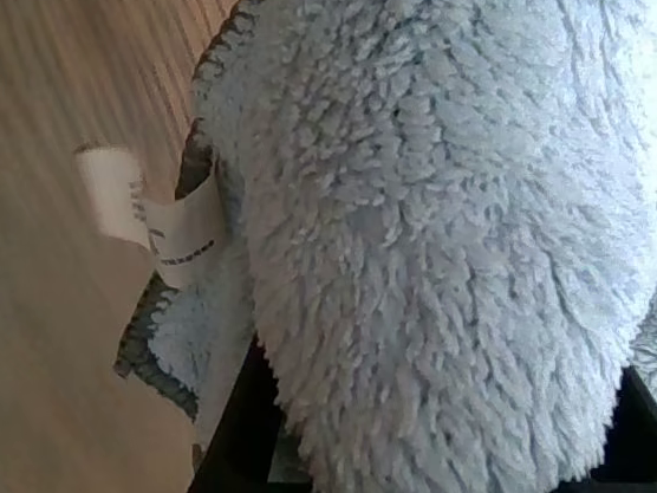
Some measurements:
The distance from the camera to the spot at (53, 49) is 21 centimeters.
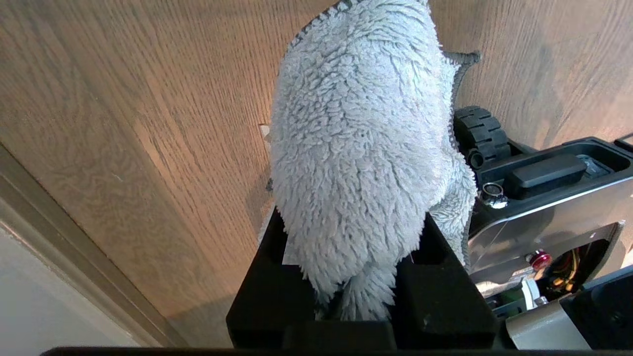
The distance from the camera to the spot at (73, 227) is 46 centimeters.
